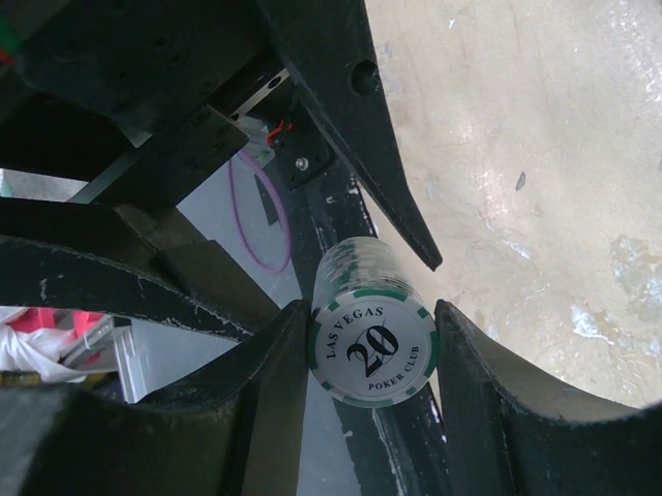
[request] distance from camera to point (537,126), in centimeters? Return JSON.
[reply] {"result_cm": 31}
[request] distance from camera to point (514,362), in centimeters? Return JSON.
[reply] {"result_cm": 9}
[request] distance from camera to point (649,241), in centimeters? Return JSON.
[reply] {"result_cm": 27}
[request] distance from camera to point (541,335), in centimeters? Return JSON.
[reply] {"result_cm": 31}
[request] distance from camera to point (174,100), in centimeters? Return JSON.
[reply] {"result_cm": 12}
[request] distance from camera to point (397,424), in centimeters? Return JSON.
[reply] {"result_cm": 40}
